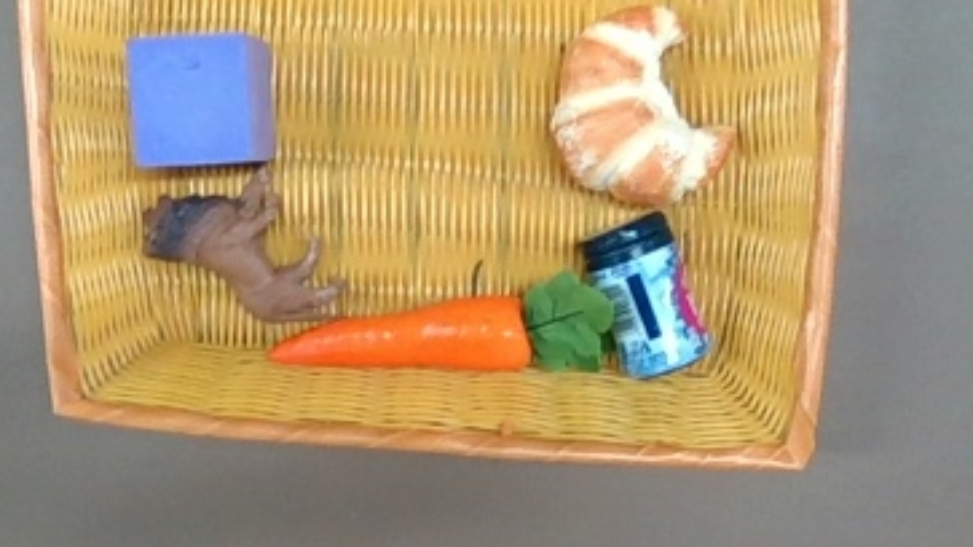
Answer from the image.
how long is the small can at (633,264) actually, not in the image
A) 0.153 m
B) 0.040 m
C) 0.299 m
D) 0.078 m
D
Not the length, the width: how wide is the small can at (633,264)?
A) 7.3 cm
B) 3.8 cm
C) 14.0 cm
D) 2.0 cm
B
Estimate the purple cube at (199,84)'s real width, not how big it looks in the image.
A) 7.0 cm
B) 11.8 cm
A
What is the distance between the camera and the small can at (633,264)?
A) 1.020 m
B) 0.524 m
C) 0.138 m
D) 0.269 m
B
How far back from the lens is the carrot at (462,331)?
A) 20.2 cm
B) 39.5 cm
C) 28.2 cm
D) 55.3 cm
D
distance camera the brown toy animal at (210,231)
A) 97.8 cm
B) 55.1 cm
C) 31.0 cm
B
